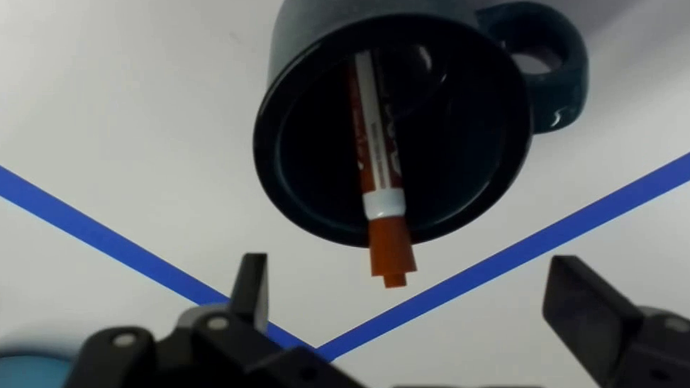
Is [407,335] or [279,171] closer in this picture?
[279,171]

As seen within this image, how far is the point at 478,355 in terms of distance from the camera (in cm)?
46.8

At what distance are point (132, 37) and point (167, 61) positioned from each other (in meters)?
0.020

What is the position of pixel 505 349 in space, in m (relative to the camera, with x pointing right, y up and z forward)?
(0.140, -0.137, 0.465)

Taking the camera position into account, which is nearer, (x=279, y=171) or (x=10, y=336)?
(x=279, y=171)

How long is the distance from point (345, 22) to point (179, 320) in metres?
0.287

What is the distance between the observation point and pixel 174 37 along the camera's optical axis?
0.258 m

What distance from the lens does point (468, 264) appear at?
38.6 cm

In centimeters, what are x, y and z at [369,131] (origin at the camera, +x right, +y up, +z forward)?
(1.0, 2.6, 22.2)

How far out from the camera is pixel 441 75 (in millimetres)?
272

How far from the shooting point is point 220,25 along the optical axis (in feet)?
0.840

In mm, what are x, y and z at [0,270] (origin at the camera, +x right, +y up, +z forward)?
(-250, -56, 359)

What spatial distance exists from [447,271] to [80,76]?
10.79 inches

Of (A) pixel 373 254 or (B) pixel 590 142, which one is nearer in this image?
(A) pixel 373 254

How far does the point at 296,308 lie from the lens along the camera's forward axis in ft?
1.345

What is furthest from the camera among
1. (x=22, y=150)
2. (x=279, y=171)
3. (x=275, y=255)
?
(x=275, y=255)

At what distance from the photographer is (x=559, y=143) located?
0.318 metres

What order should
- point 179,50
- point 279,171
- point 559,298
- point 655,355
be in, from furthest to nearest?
point 179,50, point 279,171, point 559,298, point 655,355

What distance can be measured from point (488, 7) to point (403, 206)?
103 millimetres

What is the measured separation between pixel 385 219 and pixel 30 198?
0.785 ft

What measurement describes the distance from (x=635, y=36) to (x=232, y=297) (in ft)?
0.829

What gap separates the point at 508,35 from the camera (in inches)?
9.52

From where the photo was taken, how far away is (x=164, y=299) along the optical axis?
39.3 centimetres
